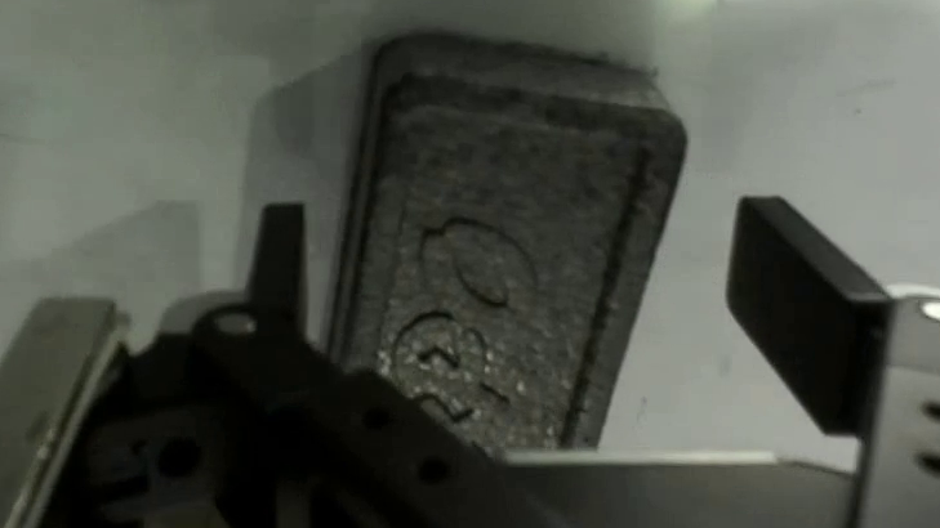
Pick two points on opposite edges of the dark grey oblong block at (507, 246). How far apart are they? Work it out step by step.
Physical span ≈ 4.9 cm
Opposite edges: (348, 211), (647, 277)
Apparent span = √((647 - 348)² + (277 - 211)²) = 306 px
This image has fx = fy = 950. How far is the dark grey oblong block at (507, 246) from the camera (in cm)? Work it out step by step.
Depth = focal length · physical span / apparent span = 950 · 4.9 / 306 = 15.2 cm
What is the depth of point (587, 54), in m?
0.170
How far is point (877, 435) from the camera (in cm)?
9.1
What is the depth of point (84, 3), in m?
0.175
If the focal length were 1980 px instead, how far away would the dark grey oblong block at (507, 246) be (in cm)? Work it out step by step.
Depth = focal length · physical span / apparent span = 1980 · 4.9 / 306 = 31.7 cm
